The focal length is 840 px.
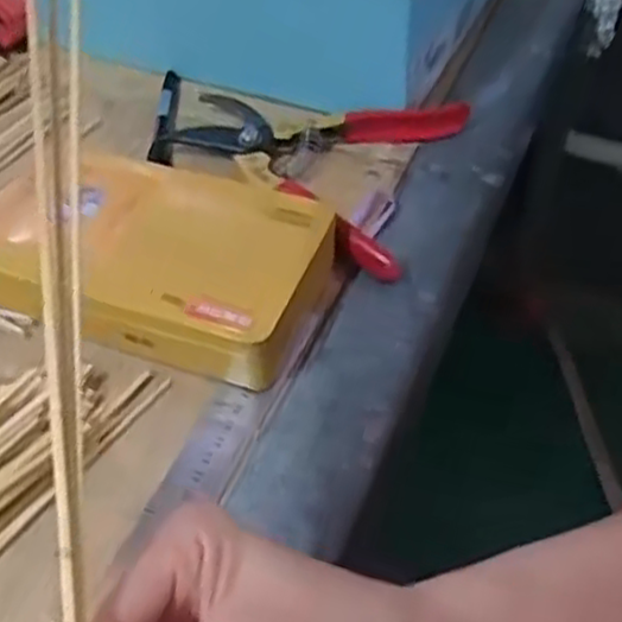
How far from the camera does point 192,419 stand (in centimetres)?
40.8

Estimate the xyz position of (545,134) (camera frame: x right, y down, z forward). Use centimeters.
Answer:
(29.3, -22.1, 105.2)

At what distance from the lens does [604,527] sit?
1.120 feet

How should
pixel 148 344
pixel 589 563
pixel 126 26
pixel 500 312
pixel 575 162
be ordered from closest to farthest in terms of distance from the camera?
pixel 589 563
pixel 148 344
pixel 126 26
pixel 575 162
pixel 500 312

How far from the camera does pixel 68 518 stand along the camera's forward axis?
232mm

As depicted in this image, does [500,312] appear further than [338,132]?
Yes

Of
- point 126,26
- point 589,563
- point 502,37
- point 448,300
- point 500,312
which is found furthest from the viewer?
point 500,312

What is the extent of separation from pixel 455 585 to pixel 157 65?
17.73 inches

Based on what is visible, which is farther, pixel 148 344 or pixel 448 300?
pixel 448 300

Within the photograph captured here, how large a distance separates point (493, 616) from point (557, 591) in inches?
1.09

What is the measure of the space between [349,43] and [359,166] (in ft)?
0.262

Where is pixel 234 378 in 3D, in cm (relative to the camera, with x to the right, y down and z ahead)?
(-3.8, 3.3, 41.6)

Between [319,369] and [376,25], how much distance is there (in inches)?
8.88

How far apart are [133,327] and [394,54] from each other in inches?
10.11

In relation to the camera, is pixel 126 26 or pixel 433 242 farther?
pixel 126 26

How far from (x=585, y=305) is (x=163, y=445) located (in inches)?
42.93

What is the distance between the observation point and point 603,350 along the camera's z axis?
1.418 metres

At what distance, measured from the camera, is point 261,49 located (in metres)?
0.559

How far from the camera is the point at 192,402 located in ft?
1.361

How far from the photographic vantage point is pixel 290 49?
54.9cm

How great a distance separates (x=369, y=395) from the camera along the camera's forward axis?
41.5 centimetres

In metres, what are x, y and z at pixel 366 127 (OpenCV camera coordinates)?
(0.035, -0.118, 0.534)

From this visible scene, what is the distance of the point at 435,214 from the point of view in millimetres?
500
